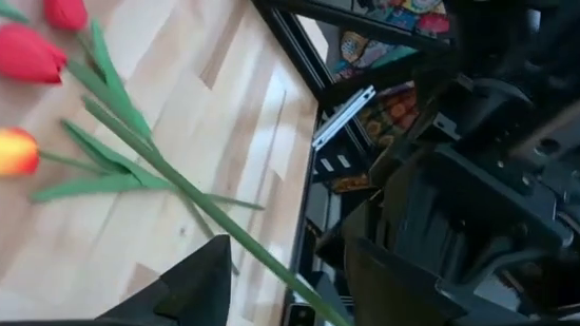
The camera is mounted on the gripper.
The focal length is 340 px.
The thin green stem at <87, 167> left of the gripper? Yes.
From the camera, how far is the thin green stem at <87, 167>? 27.8 centimeters.
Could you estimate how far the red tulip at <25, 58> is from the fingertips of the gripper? 22.9 centimeters.
